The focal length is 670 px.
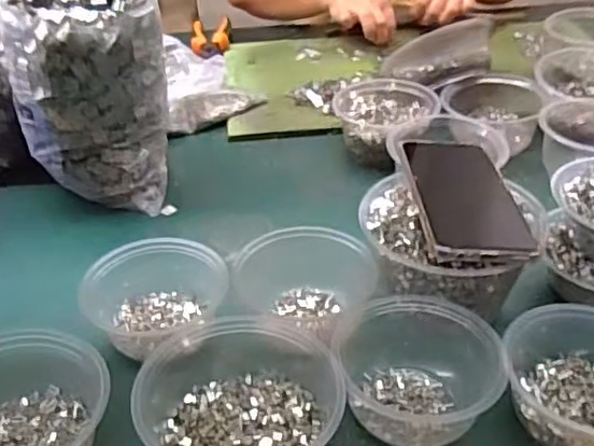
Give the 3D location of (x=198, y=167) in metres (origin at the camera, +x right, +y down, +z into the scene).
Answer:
(-0.115, -0.063, 0.778)

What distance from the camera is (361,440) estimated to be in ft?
1.540

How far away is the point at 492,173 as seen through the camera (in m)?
0.568

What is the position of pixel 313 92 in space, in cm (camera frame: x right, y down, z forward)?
(1.9, -16.4, 86.9)

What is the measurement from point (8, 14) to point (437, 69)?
46.2 cm

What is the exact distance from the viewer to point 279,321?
0.553 meters

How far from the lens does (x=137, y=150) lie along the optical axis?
0.691 meters

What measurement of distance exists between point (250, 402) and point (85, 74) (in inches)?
13.10

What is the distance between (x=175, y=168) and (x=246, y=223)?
159mm

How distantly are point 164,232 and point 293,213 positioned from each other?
13.3 cm

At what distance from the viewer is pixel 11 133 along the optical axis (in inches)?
28.35

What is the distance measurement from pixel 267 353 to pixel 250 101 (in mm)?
420

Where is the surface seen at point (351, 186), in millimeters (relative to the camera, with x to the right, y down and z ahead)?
(57, -37, 725)

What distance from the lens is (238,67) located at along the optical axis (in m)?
0.956

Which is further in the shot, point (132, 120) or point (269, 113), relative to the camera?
point (269, 113)

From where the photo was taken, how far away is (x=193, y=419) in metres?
0.457

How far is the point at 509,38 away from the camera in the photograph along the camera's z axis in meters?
1.003

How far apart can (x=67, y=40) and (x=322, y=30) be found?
0.541 m

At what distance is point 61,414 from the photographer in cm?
46.6
